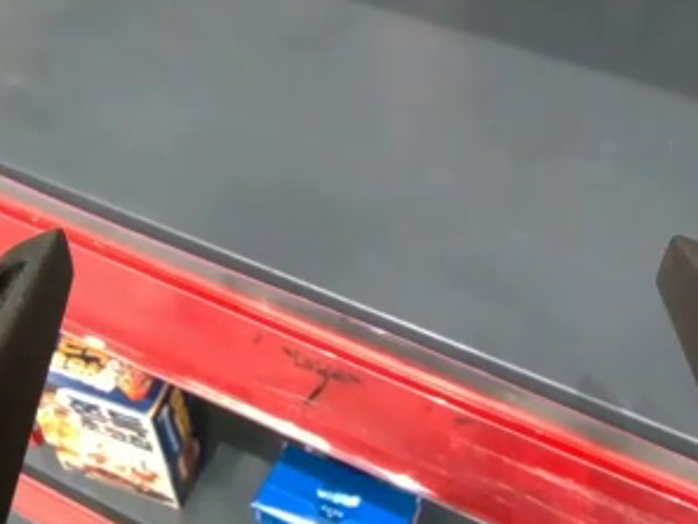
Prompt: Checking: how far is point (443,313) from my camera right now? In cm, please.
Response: Approximately 24.9 cm

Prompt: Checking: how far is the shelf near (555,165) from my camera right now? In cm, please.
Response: Approximately 29.2 cm

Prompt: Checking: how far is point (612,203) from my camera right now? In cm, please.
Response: Approximately 28.4 cm

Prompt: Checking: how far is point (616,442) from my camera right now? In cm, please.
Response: Approximately 22.7 cm

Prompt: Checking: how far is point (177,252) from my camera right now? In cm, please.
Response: Approximately 25.8 cm

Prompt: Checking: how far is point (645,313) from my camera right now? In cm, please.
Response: Approximately 25.6 cm

